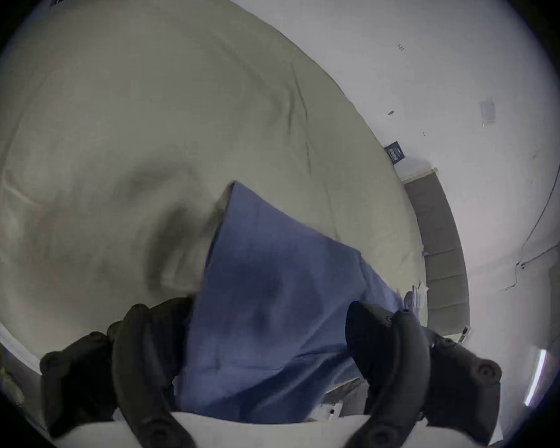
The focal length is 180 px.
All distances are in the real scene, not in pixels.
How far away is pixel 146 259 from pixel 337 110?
1.851 ft

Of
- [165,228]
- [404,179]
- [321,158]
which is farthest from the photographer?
[404,179]

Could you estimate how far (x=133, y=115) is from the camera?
3.45 inches

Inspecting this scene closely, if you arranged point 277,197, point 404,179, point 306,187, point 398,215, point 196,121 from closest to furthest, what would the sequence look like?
point 196,121 < point 277,197 < point 306,187 < point 398,215 < point 404,179

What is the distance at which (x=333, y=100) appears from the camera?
47.1 centimetres

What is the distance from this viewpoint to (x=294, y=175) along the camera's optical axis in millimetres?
197

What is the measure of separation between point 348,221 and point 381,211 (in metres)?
0.226

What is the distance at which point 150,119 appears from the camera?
98 mm

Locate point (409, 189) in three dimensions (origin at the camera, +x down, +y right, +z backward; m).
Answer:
(-0.267, 0.998, -1.148)

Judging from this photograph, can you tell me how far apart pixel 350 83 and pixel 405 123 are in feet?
1.531

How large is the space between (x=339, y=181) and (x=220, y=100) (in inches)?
8.40

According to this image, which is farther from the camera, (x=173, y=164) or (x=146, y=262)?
(x=173, y=164)

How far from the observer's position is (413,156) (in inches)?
41.79

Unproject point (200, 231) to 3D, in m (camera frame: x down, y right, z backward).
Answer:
(0.005, -0.052, -0.111)

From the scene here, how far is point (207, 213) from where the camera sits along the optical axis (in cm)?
11.7

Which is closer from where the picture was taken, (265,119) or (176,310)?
(176,310)

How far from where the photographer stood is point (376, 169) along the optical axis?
54.4cm

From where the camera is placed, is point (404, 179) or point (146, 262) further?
point (404, 179)

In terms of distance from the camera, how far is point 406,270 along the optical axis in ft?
1.791

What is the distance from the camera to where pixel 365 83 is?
2.407ft

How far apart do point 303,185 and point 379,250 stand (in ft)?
0.833

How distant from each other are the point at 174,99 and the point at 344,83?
1037 mm

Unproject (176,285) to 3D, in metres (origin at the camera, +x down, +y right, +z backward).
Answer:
(0.037, -0.061, -0.092)
